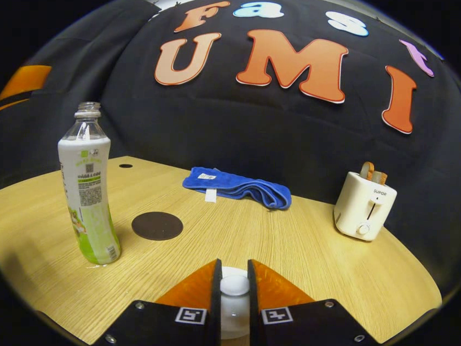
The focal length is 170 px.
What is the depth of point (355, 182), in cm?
33.8
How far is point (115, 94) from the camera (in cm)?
60.5
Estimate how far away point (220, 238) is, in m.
0.283
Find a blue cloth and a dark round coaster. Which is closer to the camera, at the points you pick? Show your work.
Blue cloth: at (234, 186), depth ≈ 46.6 cm
Dark round coaster: at (156, 226), depth ≈ 27.9 cm
Comparison: 27.9 < 46.6
Answer: dark round coaster
